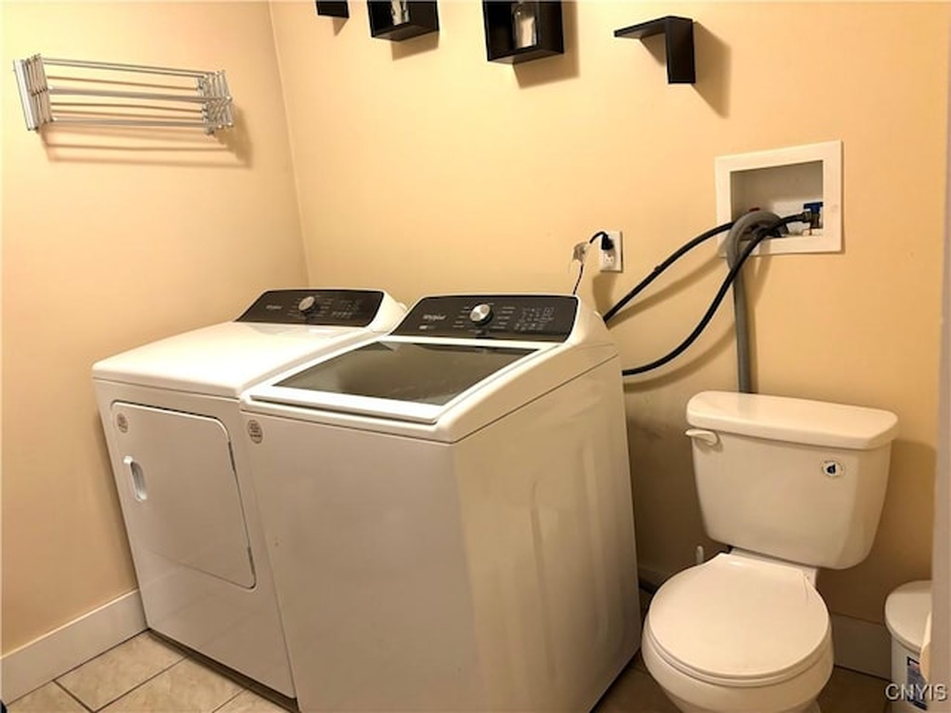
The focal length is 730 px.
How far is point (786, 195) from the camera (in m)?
1.704
